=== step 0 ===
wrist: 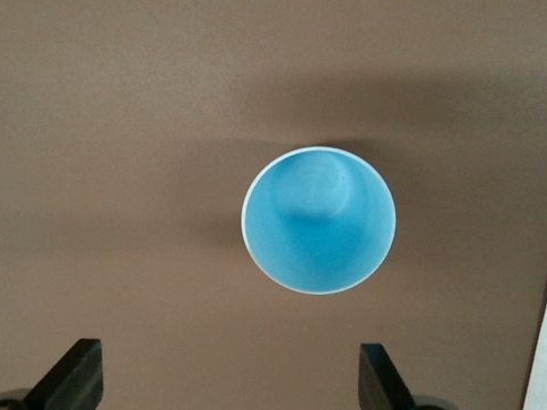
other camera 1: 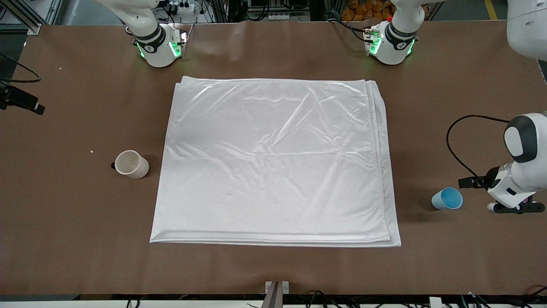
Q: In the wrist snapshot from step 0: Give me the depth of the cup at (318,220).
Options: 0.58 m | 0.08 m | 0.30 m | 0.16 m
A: 0.30 m
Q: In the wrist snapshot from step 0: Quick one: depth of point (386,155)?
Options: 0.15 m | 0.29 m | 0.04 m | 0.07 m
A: 0.29 m
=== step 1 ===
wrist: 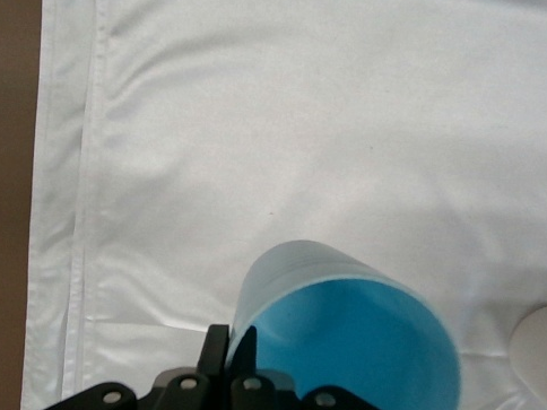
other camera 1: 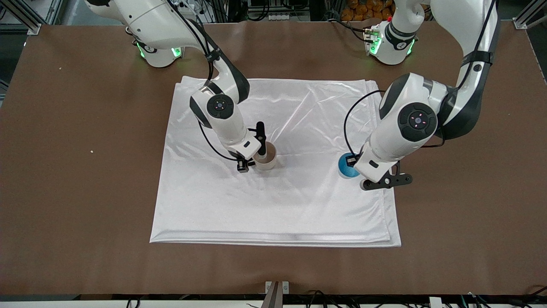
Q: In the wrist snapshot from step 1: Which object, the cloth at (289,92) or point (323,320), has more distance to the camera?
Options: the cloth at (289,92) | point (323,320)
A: the cloth at (289,92)
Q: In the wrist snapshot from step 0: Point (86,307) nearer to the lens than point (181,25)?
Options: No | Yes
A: No
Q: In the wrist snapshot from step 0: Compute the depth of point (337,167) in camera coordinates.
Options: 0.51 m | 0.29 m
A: 0.29 m
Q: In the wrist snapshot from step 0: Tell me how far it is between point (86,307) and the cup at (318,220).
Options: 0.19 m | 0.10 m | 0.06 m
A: 0.19 m
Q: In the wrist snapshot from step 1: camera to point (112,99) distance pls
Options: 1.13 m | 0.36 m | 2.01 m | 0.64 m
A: 0.36 m
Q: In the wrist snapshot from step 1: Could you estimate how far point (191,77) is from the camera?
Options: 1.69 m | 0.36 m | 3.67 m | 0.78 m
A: 0.36 m
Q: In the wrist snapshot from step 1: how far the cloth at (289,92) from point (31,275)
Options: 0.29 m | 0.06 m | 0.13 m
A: 0.29 m
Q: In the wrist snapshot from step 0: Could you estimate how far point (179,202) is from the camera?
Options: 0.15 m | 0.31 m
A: 0.31 m
